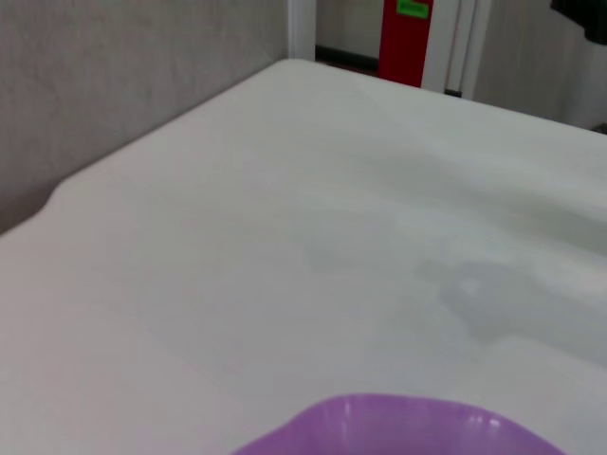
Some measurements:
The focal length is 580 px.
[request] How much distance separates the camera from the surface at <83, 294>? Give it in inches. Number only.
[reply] 16.7
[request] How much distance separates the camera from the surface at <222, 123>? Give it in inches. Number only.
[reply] 25.3
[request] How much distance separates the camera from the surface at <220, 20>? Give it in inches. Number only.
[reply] 26.7
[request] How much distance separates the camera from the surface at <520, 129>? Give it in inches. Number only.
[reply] 24.4
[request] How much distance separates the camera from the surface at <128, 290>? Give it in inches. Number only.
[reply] 16.8
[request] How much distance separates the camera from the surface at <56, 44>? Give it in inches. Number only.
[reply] 19.8
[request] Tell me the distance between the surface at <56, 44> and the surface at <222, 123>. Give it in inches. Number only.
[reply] 7.5
